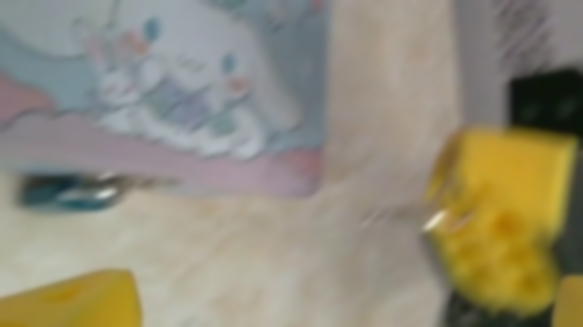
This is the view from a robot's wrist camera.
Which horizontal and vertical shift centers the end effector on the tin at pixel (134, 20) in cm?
left: 6.7cm / up: 2.9cm

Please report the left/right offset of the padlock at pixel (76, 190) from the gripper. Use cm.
left: 9.8cm

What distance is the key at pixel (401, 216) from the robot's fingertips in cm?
38.3cm

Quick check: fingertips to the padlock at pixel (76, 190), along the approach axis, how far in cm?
8.1cm

